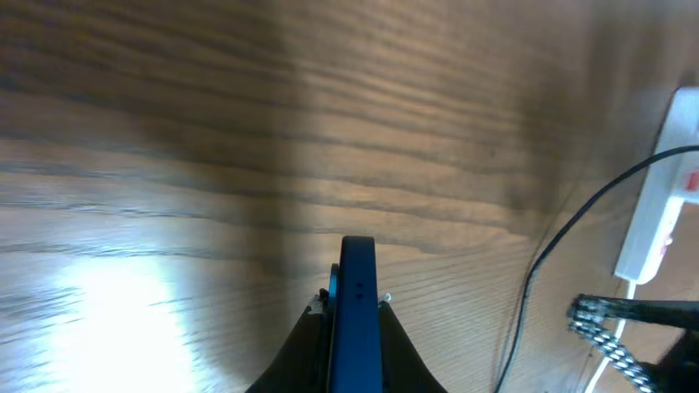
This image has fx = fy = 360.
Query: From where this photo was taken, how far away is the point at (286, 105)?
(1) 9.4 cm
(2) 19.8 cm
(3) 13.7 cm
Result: 3
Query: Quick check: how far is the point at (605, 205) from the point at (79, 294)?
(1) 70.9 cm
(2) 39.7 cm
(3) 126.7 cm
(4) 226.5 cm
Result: 2
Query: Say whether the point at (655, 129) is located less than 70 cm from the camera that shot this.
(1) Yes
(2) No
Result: 1
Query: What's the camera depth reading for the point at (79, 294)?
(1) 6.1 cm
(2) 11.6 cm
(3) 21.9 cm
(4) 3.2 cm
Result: 2
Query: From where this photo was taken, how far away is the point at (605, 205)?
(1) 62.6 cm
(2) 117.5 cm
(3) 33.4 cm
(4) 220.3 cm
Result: 3
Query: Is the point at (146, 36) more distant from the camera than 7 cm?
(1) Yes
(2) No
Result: 1
